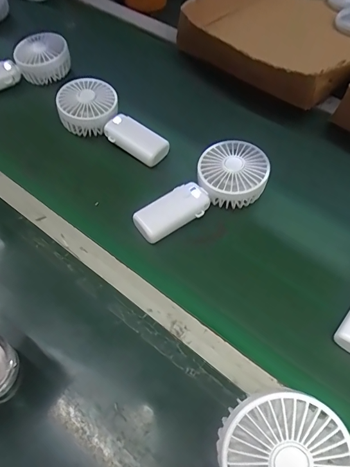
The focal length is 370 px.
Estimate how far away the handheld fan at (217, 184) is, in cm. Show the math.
Edge pixels: (151, 244), (259, 148)
Physical span ≈ 18.4 cm
Span in the image = sqrt((259 - 151)^2 + (244 - 148)^2) = 144 px
Depth = focal length * physical span / span in the image = 370 * 18.4 / 144 = 47.3 cm
